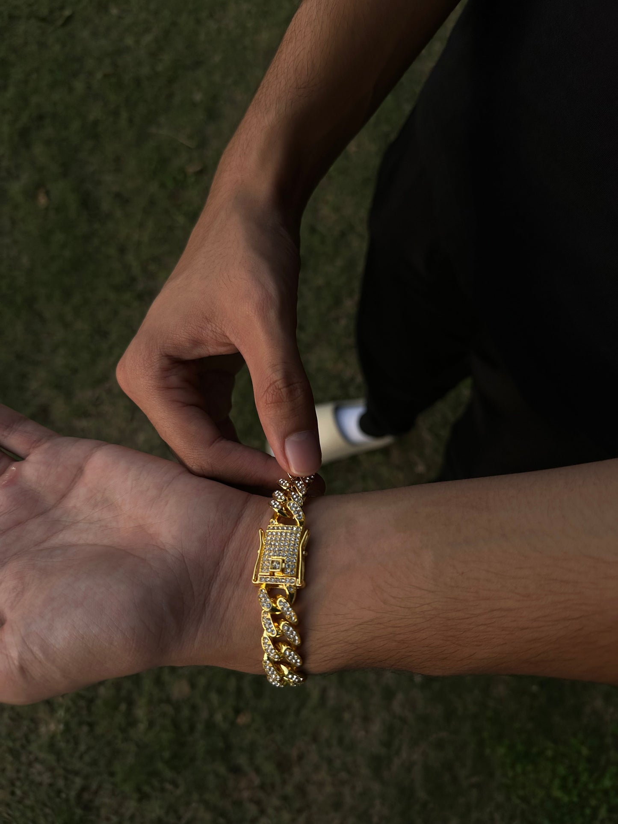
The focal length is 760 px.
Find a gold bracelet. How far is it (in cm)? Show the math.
Position in the image: (282, 581)
Endpoints: (278, 685), (288, 475)
Span in the image = √((288 − 278)² + (685 − 475)²) = 210 px
Physical span ≈ 6.1 cm
Distance = focal length × physical span ÷ span in the image = 760 × 6.1 ÷ 210 = 22.1 cm
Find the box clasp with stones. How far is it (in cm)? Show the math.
Position in the image: (281, 555)
Endpoints: (275, 585), (288, 524)
Span in the image = √((288 − 275)² + (585 − 524)²) = 62 px
Physical span ≈ 1.8 cm
Distance = focal length × physical span ÷ span in the image = 760 × 1.8 ÷ 62 = 22.1 cm
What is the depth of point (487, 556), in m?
0.205
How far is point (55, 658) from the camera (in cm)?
22.8
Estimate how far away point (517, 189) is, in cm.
23.4
